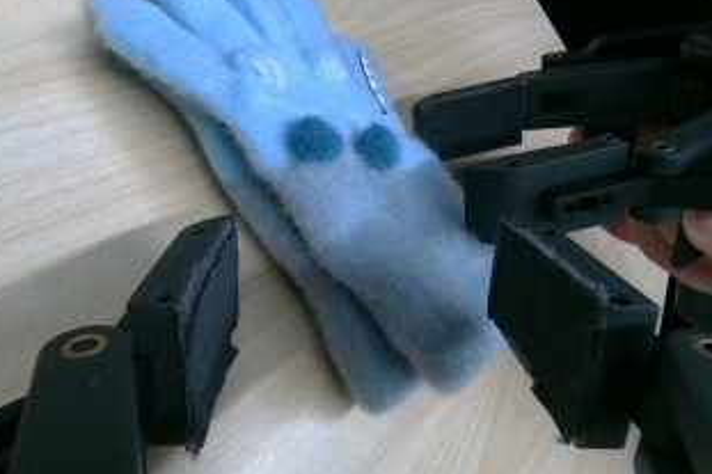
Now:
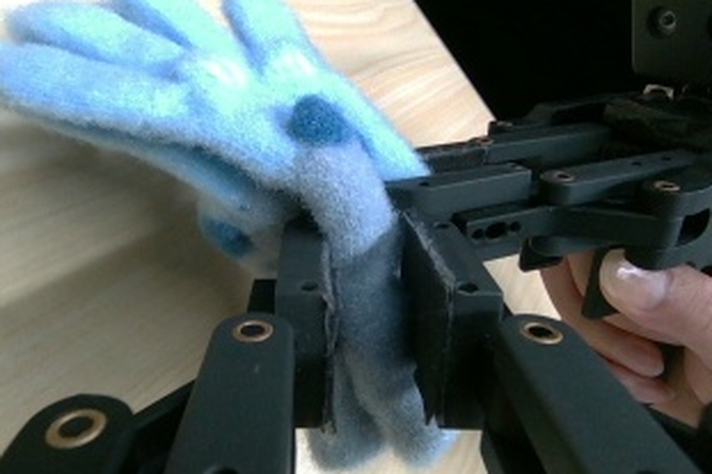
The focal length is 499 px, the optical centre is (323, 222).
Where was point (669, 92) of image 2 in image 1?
moved
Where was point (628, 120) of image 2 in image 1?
moved
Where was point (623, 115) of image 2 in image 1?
moved
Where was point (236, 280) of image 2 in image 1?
hidden
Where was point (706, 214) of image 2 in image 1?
moved
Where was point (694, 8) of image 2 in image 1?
out of view
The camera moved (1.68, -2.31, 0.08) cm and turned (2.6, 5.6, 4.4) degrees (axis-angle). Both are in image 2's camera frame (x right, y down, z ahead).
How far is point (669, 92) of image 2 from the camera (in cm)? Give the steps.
In image 1: it moved, so can't triangulate
Depth by eye ≈ 16.6 cm
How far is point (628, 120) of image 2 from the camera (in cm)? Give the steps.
In image 1: it moved, so can't triangulate
Depth by eye ≈ 15.9 cm
